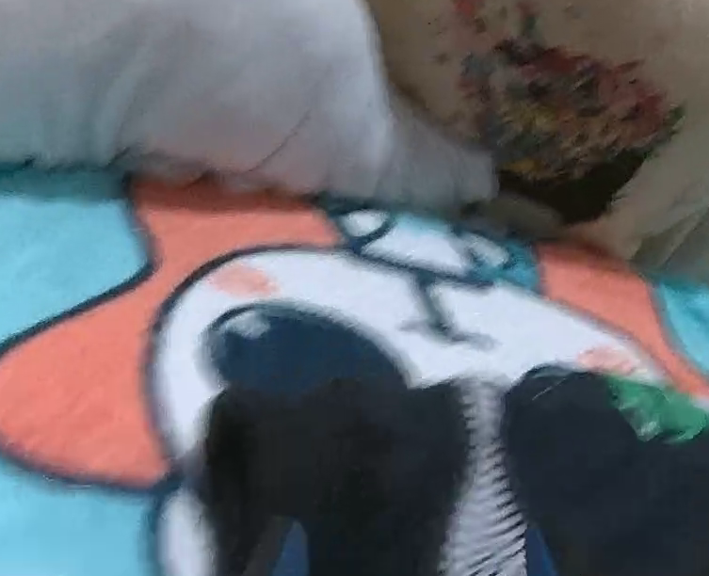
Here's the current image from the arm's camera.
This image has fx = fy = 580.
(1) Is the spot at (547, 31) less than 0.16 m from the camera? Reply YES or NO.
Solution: NO
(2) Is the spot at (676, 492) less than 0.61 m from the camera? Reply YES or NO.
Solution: YES
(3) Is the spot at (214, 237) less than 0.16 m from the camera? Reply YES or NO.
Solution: NO
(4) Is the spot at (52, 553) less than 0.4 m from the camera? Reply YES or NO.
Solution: YES
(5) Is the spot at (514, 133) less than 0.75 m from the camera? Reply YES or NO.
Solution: YES
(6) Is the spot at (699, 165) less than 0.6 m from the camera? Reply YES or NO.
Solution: YES
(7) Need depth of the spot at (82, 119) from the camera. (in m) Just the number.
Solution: 0.297
